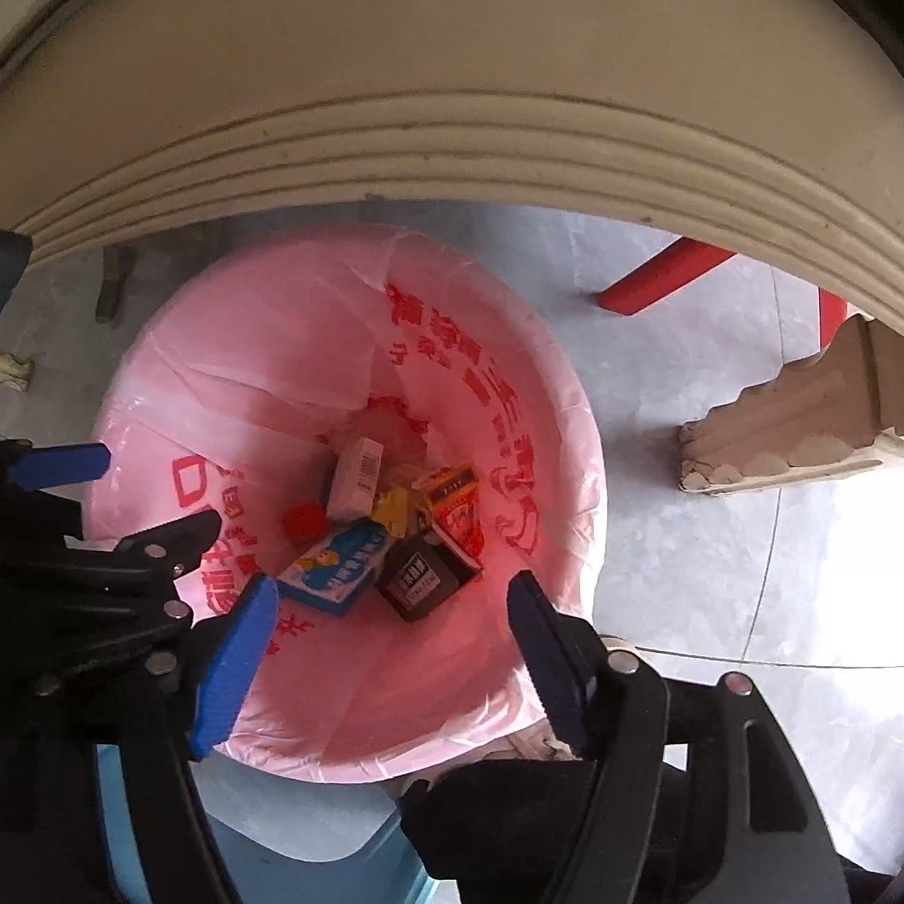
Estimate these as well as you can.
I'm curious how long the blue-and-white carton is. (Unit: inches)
3.6
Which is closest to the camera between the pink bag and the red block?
pink bag
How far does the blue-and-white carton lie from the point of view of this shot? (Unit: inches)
13.0
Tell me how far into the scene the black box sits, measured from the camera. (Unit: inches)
12.3
